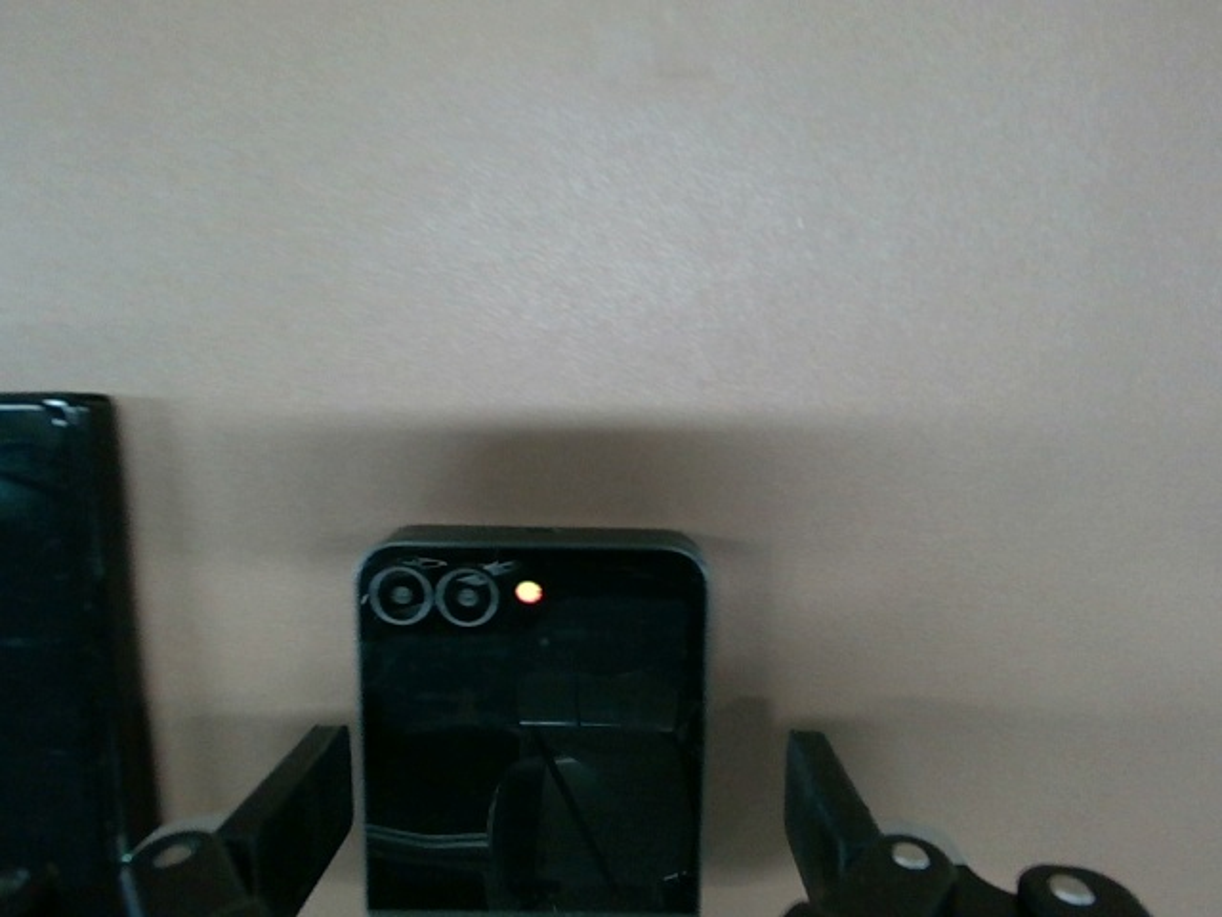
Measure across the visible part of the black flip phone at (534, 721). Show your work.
Physical size ≈ 6.8 cm
Edge pixels: (359, 721), (703, 721)
Size in the image = 703 - 359 = 344 px
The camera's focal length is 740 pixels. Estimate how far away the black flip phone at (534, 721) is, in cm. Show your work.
Depth = focal length · physical size / size in the image = 740 · 6.8 / 344 = 14.6 cm
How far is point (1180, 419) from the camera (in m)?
0.156
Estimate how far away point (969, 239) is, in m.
0.151
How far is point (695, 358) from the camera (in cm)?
15.4
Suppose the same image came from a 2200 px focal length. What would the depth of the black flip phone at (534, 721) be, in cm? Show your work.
Depth = focal length · physical size / size in the image = 2200 · 6.8 / 344 = 43.5 cm
